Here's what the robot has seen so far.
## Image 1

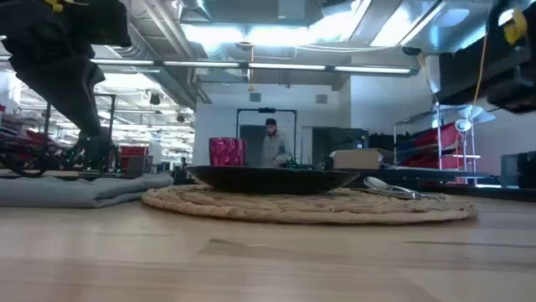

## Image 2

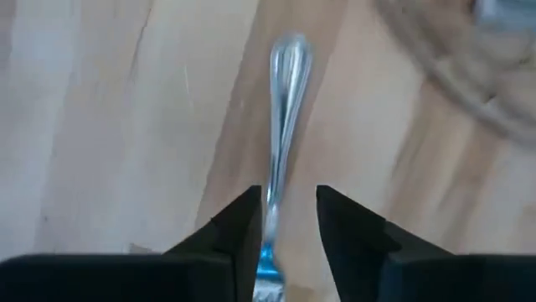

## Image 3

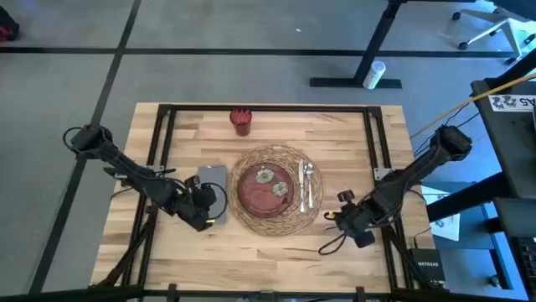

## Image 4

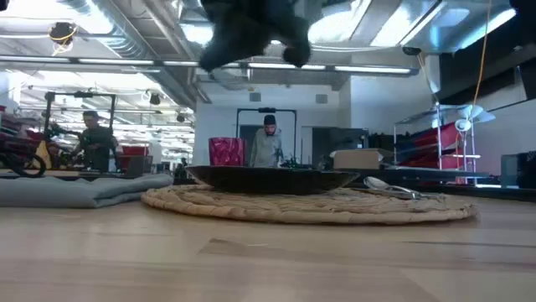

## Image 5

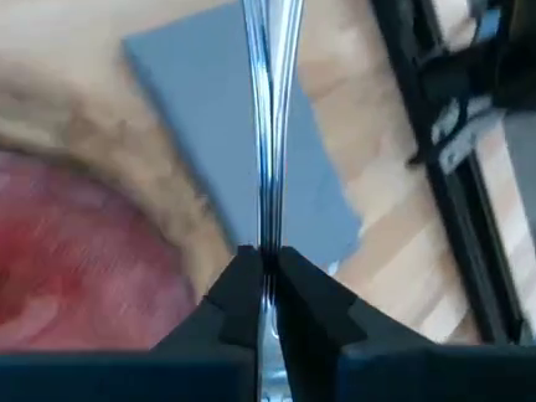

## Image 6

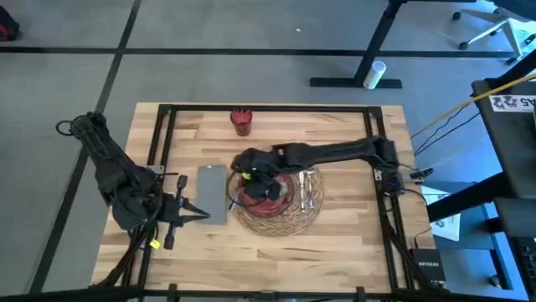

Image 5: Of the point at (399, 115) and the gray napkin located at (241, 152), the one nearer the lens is the gray napkin located at (241, 152).
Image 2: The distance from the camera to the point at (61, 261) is 3.4 centimeters.
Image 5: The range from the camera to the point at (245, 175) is 28.3 centimeters.
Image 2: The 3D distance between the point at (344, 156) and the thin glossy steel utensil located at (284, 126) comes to 3.6 centimeters.
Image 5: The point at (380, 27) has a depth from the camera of 38.4 centimeters.
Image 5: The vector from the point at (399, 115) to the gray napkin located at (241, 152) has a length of 19.1 centimeters.
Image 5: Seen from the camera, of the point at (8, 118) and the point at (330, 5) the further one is the point at (330, 5).
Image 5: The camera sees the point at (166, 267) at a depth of 22.7 centimeters.
